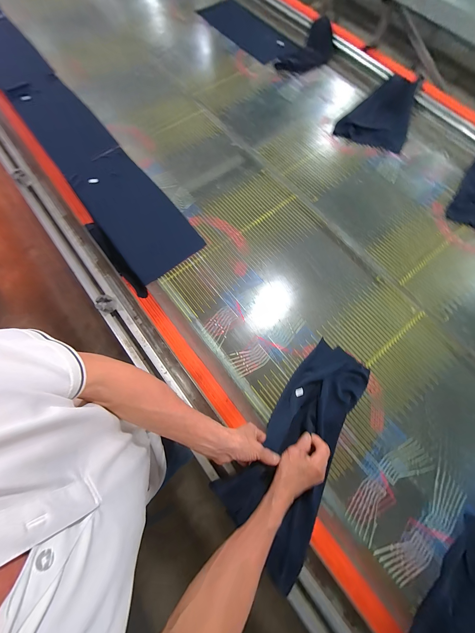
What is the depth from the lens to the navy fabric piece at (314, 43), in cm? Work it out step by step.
Edges: (328, 18), (277, 70)
True size across the view ≈ 30.0 cm
Apparent size = √((328 − 277)² + (70 − 18)²) = 73 px
Focal length ≈ 220 px
Depth = focal length × true size / apparent size = 220 × 30.0 / 73 = 90.4 cm
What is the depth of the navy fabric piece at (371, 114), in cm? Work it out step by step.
Edges: (395, 74), (375, 148)
True size across the view ≈ 26.9 cm
Apparent size = √((395 − 375)² + (148 − 74)²) = 77 px
Depth = focal length × true size / apparent size = 220 × 26.9 / 77 = 76.9 cm
